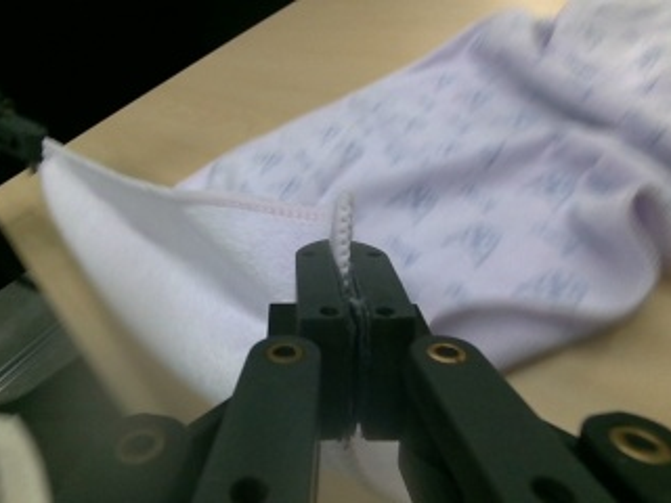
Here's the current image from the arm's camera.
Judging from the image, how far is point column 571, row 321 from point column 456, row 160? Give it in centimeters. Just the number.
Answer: 15.0
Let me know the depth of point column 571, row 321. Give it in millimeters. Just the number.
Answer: 225
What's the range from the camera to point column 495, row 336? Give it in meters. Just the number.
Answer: 0.228
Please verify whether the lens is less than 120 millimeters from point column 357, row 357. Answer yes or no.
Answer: yes
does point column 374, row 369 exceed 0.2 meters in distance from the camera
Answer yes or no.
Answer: no
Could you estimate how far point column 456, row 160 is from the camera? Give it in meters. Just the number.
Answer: 0.336
